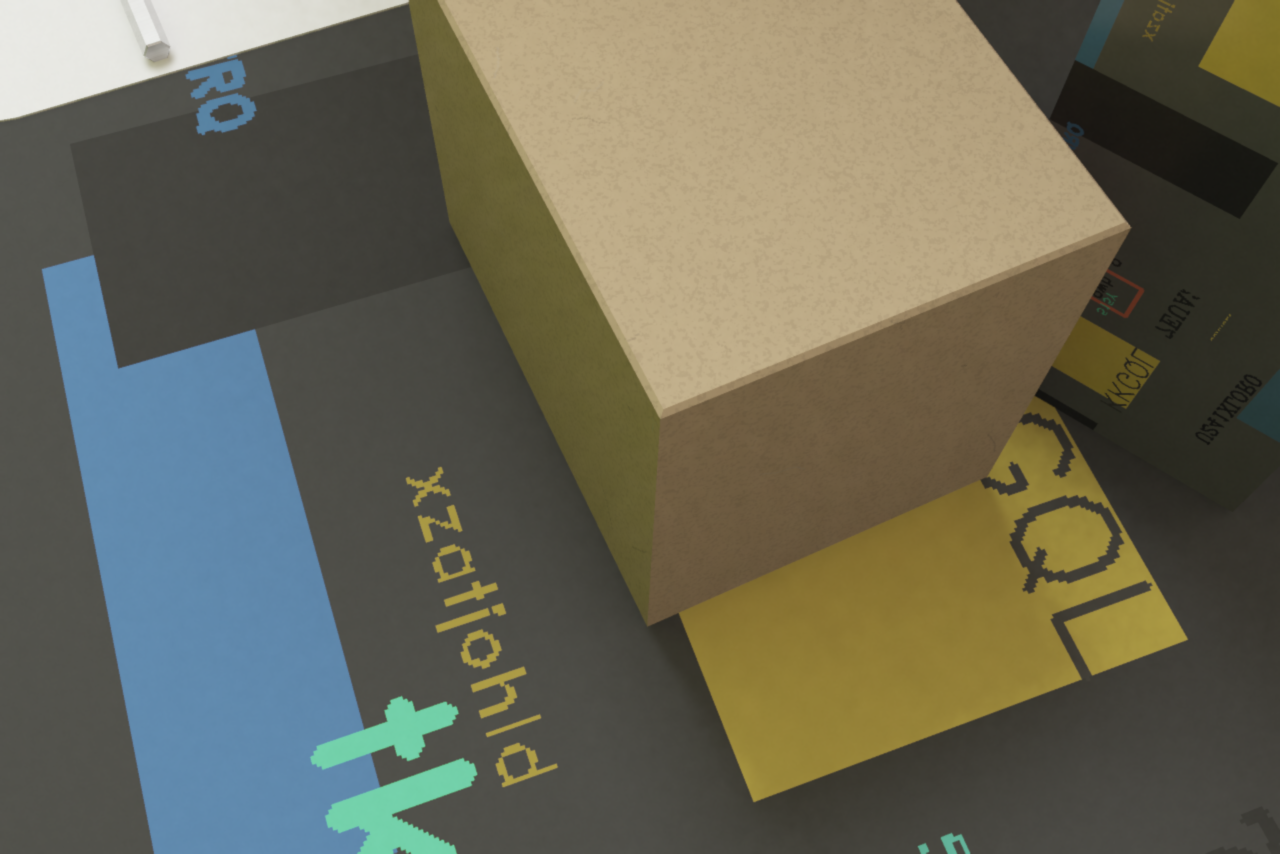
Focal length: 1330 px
How far do you reckon the box at (759, 258) is from the surface at (835, 83)? (in millimetres)
Answer: 34
Is the box at (759, 258) out past 400 millimetres from the camera?
Answer: No
Find the depth of the surface at (1006, 465). (in millimetres)
Answer: 264
In this picture, how far from the camera is the surface at (835, 83)? (in millimetres)
Answer: 199
Looking at this photo, what's the depth of the surface at (1113, 292)? (in millimetres)
Answer: 233
please estimate depth for the surface at (665, 512)
(in millimetres)
Answer: 202
Is it more than 400 millimetres from the camera to the surface at (655, 122)?
Answer: No
